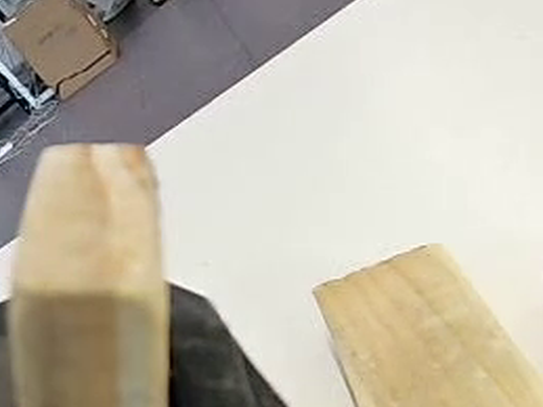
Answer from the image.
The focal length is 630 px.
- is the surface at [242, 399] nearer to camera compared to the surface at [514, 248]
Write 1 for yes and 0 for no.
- 1
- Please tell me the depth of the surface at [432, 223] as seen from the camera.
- 23.6 cm.
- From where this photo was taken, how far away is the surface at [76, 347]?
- 5.3 cm.
